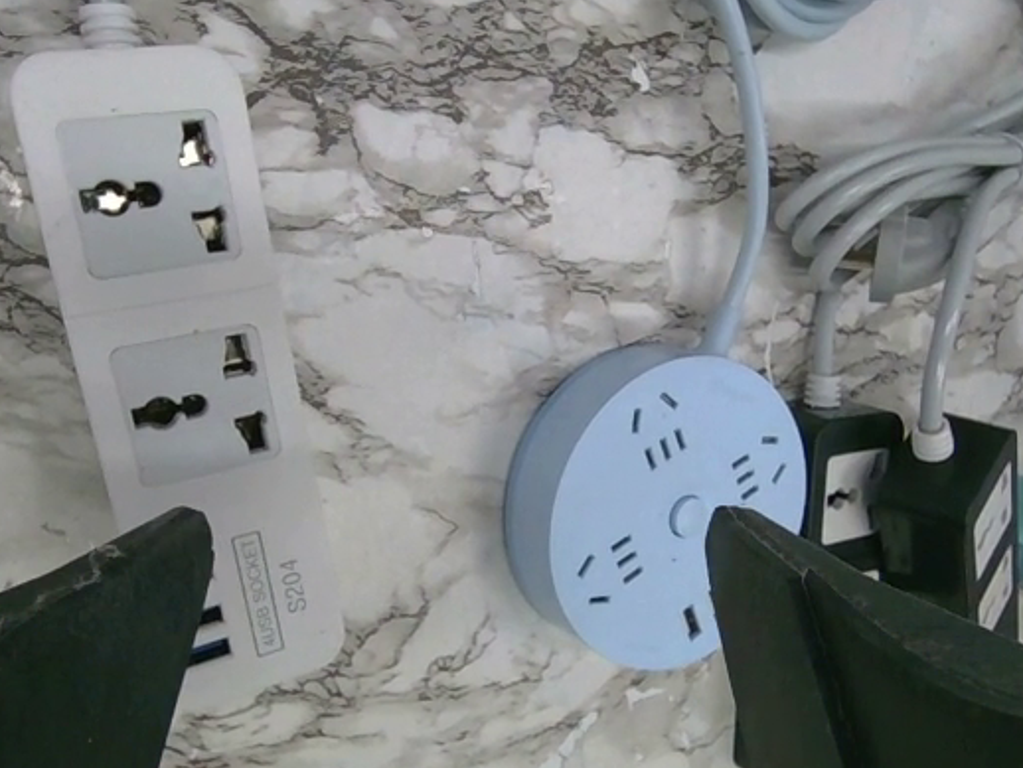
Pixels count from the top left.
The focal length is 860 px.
Operator: A robot computes the horizontal offset from the white power strip to the black plug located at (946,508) in image pixels, with x increasing rightward. Is that offset positive or negative?
Robot: Positive
Operator: Which fits the blank to make this false, closer to or farther from: 'the white power strip is ___ the camera than the black plug'?
Robot: Farther from
Operator: If the camera pans right, will the black plug drift toward the middle of the frame?
Robot: Yes
Operator: If the white power strip were dragged vertically to the bottom of the photo, would the bottom-right quarter contain it?
Robot: No
Operator: If you slide a card upward over the picture from the bottom, which of the round blue socket or the white power strip disappears sooner?
Robot: The round blue socket
Operator: Sorting the white power strip and the black plug by pixel row counted from the top, smallest first, which ends up first in the list: the white power strip or the black plug?
Robot: The white power strip
